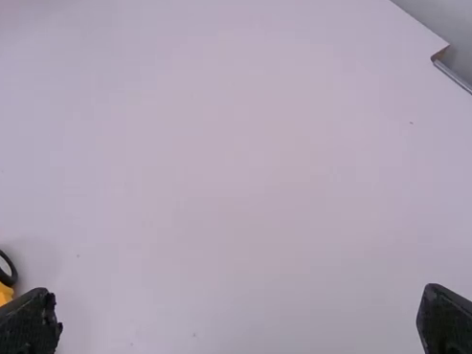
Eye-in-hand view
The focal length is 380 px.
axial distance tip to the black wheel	10.7 centimeters
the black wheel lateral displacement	14.3 centimeters to the left
